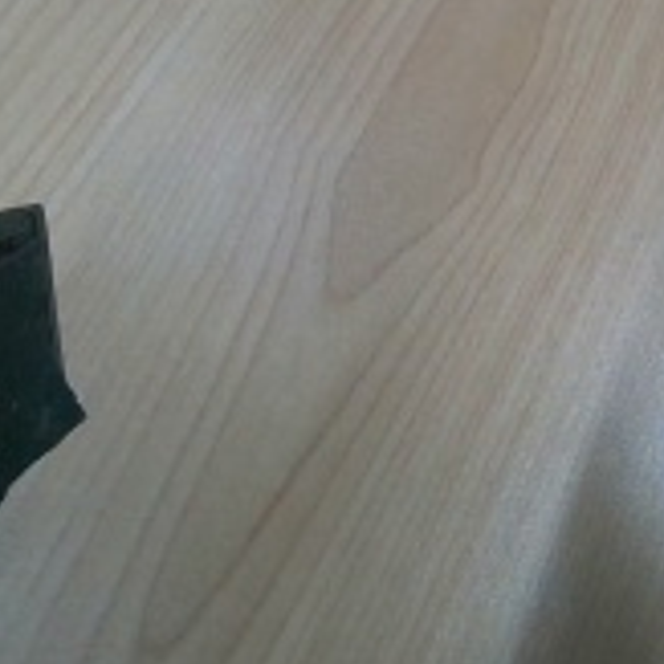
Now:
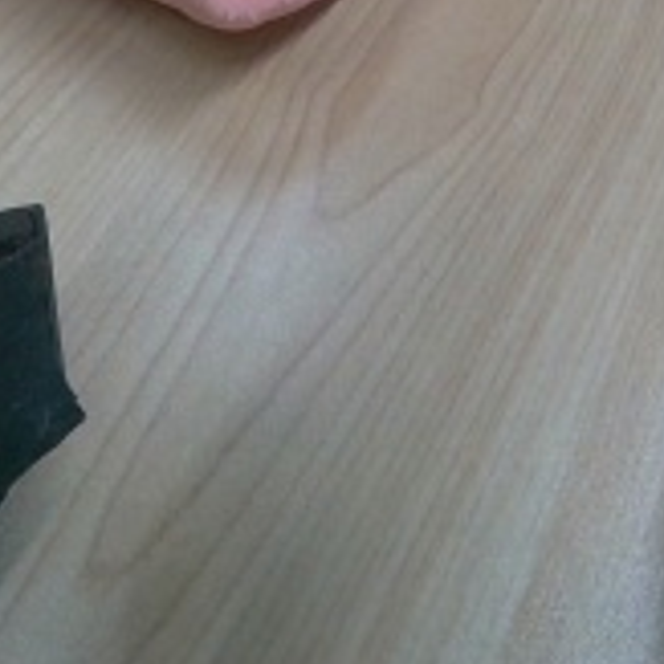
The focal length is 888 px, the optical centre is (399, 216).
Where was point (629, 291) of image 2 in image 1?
[612, 375]
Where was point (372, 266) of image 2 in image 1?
[378, 350]
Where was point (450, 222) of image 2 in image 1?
[449, 303]
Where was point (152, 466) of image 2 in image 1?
[188, 549]
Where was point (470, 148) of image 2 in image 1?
[469, 225]
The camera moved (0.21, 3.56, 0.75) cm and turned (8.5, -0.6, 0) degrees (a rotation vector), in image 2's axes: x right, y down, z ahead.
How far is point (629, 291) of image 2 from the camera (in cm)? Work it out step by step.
In image 1: (612, 375)
Lens distortion: small
Corrected for the turn = (612, 375) rotated by (-8.5, 0.6, 0) degrees = (630, 516)
Parallax in y = 516 - 291 = 225 px
Pixels from centre = 516 - 216 = 300 px
Depth = (focal length × move down - pixels from centre × move ahead) / parallax = (888 × 3.56 - 300 × 0.75) / 225 = (3161.28 - 225) / 225 = 2936.28 / 225 = 13.1 cm
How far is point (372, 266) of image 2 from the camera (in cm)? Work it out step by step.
In image 1: (378, 350)
Lens distortion: small
Corrected for the turn = (378, 350) rotated by (-8.5, 0.6, 0) degrees = (387, 489)
Parallax in y = 489 - 266 = 223 px
Pixels from centre = 489 - 216 = 273 px
Depth = (focal length × move down - pixels from centre × move ahead) / parallax = (888 × 3.56 - 273 × 0.75) / 223 = (3161.28 - 204.75) / 223 = 2956.53 / 223 = 13.3 cm
